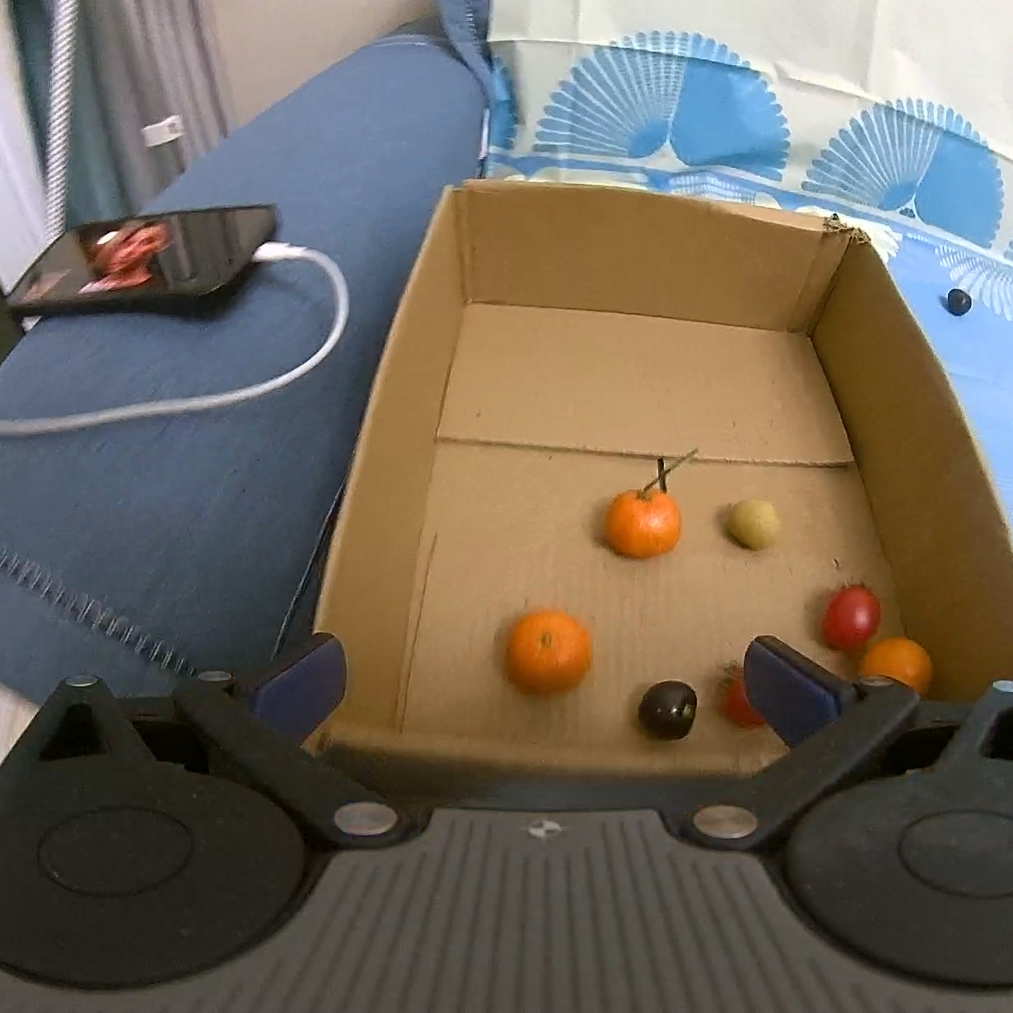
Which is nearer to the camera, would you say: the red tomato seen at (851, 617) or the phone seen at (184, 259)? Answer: The phone
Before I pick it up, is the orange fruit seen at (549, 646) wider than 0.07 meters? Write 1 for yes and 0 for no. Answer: 0
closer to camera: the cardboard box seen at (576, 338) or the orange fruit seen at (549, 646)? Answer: The orange fruit
